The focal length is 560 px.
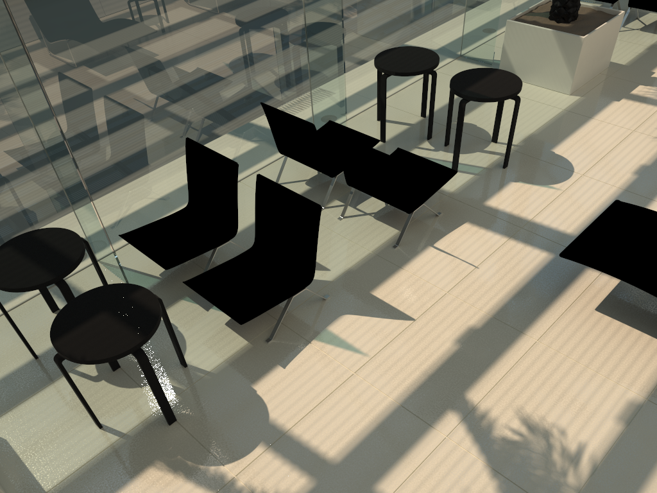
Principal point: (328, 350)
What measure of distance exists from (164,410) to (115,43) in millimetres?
2877

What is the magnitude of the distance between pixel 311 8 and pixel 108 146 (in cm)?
240

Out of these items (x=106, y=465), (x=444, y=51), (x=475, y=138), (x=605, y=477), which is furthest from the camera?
(x=444, y=51)

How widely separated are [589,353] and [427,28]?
194 inches

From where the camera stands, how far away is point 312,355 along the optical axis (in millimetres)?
4225

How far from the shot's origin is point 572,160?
5.79 meters

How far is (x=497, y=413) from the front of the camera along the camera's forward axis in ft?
12.4

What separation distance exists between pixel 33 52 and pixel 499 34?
6649 millimetres

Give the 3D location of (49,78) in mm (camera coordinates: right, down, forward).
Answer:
(-2045, -1994, 4104)

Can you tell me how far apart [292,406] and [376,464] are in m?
0.74

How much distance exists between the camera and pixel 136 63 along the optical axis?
4.51m

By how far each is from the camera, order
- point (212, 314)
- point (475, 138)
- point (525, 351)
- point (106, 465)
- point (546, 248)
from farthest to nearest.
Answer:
1. point (475, 138)
2. point (546, 248)
3. point (212, 314)
4. point (525, 351)
5. point (106, 465)

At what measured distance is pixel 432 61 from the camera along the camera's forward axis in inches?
228

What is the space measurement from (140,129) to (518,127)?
13.4 feet

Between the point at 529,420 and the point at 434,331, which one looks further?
the point at 434,331

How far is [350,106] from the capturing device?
6588 mm

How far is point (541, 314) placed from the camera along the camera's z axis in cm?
437

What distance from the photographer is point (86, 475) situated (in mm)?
3653

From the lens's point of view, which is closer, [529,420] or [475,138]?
[529,420]

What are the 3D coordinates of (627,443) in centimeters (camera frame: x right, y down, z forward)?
(191, 59, 357)

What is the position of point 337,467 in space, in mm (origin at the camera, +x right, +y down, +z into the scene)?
(55, 748, 3580)

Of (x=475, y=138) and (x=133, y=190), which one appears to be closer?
(x=133, y=190)

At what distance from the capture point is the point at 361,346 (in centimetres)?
425
